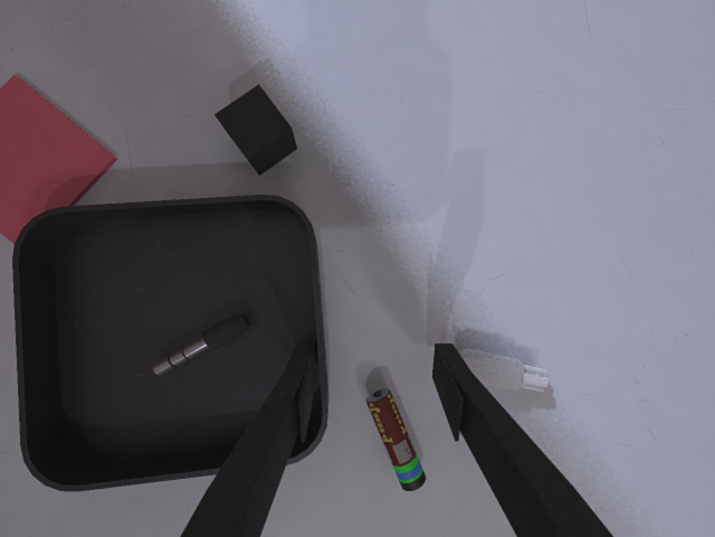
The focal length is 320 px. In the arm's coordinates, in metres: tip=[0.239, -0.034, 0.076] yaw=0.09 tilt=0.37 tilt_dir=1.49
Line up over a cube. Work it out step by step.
Cube: pixel (258, 129)
Spot straight below the gripper: (371, 354)
Error right in the image: about -0.057 m
Error up in the image: about 0.114 m
Image right, in the arm's axes = (cos(yaw), sin(yaw)) = (cos(0.09), sin(0.09)) = (0.996, 0.090)
Image up, in the arm's axes = (-sin(yaw), cos(yaw)) = (-0.090, 0.996)
Move = error right * image right + error up * image up = -0.057 * (0.996, 0.090) + 0.114 * (-0.090, 0.996) = (-0.067, 0.108) m
Target = tip + move = (0.239, -0.034) + (-0.067, 0.108) = (0.172, 0.074) m
Distance to move = sqrt((-0.067)^2 + 0.108^2) = 0.127 m
Lined up before moving (within 0.02 m)? 0.127 >= 0.02, so no
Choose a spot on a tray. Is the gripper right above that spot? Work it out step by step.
Tray: pixel (144, 311)
Spot straight below the gripper: (371, 354)
Error right in the image: about -0.121 m
Error up in the image: about 0.025 m
Image right, in the arm's axes = (cos(yaw), sin(yaw)) = (cos(0.09), sin(0.09)) = (0.996, 0.090)
Image up, in the arm's axes = (-sin(yaw), cos(yaw)) = (-0.090, 0.996)
Move = error right * image right + error up * image up = -0.121 * (0.996, 0.090) + 0.025 * (-0.090, 0.996) = (-0.123, 0.014) m
Target = tip + move = (0.239, -0.034) + (-0.123, 0.014) = (0.116, -0.020) m
Distance to move = sqrt((-0.123)^2 + 0.014^2) = 0.124 m
Lined up (within 0.02 m)? 0.124 >= 0.02, so no
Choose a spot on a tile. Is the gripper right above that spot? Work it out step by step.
Tile: pixel (41, 158)
Spot straight below the gripper: (371, 354)
Error right in the image: about -0.175 m
Error up in the image: about 0.106 m
Image right, in the arm's axes = (cos(yaw), sin(yaw)) = (cos(0.09), sin(0.09)) = (0.996, 0.090)
Image up, in the arm's axes = (-sin(yaw), cos(yaw)) = (-0.090, 0.996)
Move = error right * image right + error up * image up = -0.175 * (0.996, 0.090) + 0.106 * (-0.090, 0.996) = (-0.184, 0.090) m
Target = tip + move = (0.239, -0.034) + (-0.184, 0.090) = (0.055, 0.056) m
Distance to move = sqrt((-0.184)^2 + 0.090^2) = 0.205 m
Lined up (within 0.02 m)? 0.205 >= 0.02, so no
